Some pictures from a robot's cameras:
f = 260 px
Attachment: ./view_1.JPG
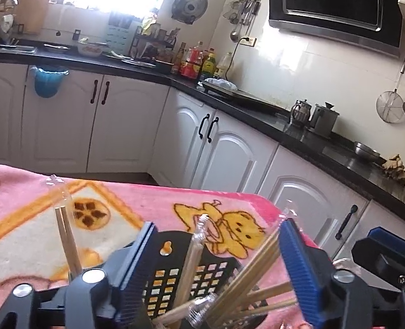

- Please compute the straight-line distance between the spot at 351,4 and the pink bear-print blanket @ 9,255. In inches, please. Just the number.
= 61.5
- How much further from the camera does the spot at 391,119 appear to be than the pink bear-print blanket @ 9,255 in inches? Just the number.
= 27.9
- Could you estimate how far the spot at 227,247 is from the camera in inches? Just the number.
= 18.6
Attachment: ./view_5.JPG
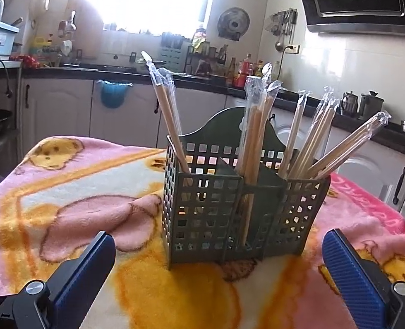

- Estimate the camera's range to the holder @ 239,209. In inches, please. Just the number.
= 9.8
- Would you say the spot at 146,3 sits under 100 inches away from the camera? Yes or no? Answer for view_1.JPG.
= Yes
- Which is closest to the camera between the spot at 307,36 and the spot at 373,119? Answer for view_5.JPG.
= spot at 373,119
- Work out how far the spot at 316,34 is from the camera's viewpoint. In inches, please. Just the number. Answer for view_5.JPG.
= 61.4
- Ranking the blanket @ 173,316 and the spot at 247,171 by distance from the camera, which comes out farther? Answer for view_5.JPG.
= spot at 247,171
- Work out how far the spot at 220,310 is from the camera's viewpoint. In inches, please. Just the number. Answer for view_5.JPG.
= 7.9
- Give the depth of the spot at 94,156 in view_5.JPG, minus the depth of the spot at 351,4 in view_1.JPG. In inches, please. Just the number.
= -17.3
